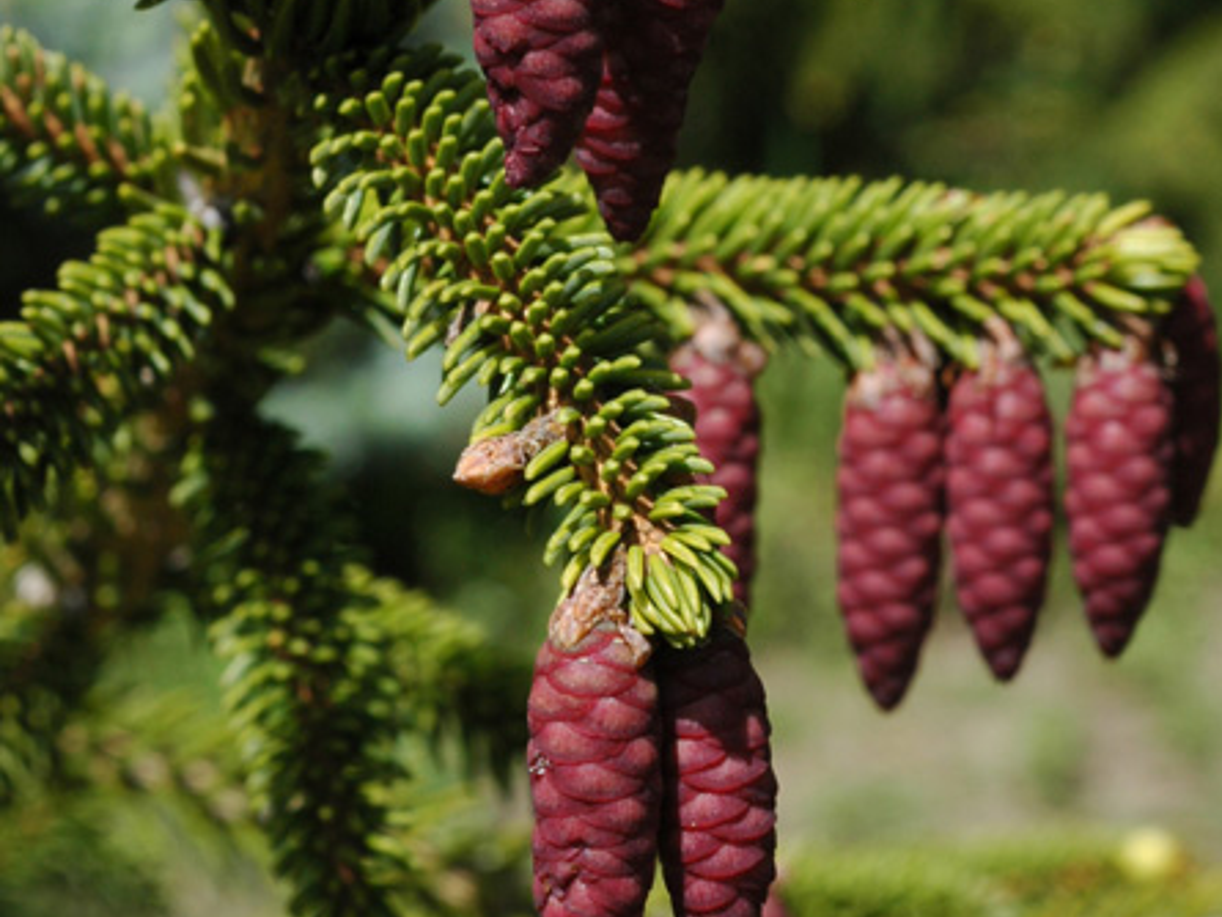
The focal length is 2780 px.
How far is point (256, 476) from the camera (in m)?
0.33
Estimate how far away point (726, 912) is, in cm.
24.6
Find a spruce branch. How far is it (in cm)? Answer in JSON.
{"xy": [531, 330], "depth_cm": 27.2}
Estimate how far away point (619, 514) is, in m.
0.26
